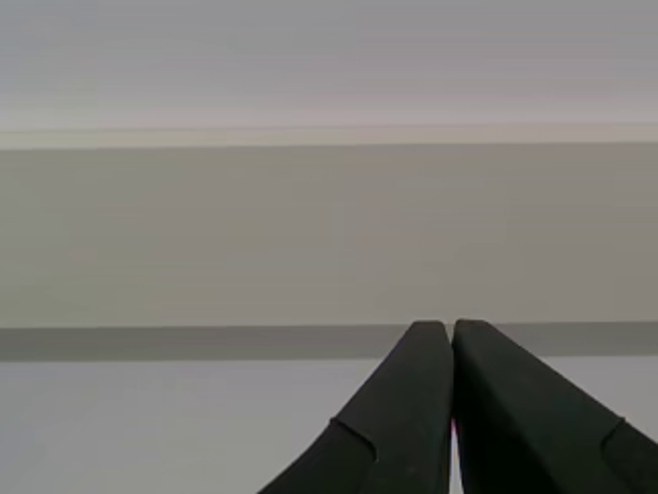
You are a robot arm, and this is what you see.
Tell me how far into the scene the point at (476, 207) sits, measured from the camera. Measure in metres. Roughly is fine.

Somewhere near 0.47 metres.

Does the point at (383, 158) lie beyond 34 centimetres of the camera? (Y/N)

Y.

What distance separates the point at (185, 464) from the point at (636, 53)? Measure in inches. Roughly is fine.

16 inches

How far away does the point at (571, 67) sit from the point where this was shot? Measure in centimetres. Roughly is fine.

Estimated at 46 centimetres.

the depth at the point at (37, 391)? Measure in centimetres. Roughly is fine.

Approximately 55 centimetres.

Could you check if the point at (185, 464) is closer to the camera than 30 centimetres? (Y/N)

N.

